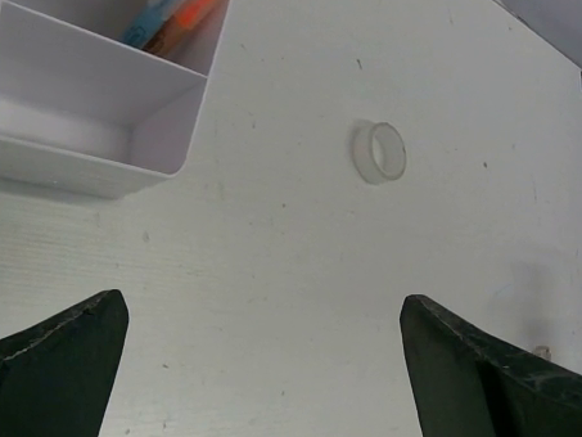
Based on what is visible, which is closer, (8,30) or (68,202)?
(8,30)

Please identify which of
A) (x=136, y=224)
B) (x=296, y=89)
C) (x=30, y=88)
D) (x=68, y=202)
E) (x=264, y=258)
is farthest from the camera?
(x=296, y=89)

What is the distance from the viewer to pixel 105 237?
296 millimetres

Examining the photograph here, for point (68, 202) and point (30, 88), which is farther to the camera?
point (68, 202)

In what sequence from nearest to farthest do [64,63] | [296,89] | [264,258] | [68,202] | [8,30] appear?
1. [8,30]
2. [64,63]
3. [68,202]
4. [264,258]
5. [296,89]

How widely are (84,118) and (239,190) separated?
0.114 meters

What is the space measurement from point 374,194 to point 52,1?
0.284 metres

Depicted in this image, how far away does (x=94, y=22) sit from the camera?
0.930ft

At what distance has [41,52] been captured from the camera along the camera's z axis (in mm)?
225

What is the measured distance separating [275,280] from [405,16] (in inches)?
12.32

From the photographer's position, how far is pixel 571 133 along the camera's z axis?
2.374 ft

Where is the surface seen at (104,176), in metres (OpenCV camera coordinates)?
(-0.094, -0.021, 0.255)

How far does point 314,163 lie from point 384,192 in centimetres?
8.4

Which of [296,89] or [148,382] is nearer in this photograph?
[148,382]

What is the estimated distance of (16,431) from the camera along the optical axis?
0.088m

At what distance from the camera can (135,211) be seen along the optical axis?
0.310 meters

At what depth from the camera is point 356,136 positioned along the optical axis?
1.456ft

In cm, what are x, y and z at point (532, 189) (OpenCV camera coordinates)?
(29.8, -3.5, 63.0)

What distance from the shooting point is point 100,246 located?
29.3 centimetres

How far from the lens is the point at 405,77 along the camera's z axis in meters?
0.500

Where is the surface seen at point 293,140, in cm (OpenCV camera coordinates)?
(0.2, -6.0, 39.9)

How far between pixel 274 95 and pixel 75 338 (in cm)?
30.7

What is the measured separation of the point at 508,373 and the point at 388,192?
0.382 metres
